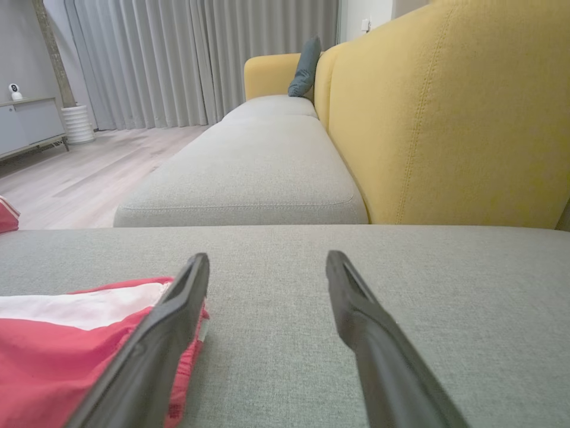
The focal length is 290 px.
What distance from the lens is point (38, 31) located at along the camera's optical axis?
2.776m

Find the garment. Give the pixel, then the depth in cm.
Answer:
(2, 350), 19.5 cm

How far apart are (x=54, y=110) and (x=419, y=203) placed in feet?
10.750

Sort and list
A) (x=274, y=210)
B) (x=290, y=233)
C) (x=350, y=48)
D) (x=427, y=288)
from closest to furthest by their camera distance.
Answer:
(x=427, y=288) < (x=290, y=233) < (x=274, y=210) < (x=350, y=48)

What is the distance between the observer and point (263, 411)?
17.6 centimetres

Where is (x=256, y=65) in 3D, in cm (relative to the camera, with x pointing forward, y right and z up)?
(265.6, -25.8, 129.9)

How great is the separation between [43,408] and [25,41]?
3.822 metres

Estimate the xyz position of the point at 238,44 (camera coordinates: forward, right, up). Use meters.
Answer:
(3.388, -0.529, 1.901)

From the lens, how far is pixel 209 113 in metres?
3.695

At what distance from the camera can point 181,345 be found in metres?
0.076

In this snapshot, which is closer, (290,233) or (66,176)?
(290,233)

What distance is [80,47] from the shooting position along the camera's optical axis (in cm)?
336.8

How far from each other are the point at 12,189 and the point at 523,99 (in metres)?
2.529

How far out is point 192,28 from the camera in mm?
3302

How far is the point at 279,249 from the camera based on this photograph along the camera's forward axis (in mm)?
352

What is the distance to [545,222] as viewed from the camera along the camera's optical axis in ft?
1.739

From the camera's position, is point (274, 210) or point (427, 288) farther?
point (274, 210)

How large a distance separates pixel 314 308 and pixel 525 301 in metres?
0.192
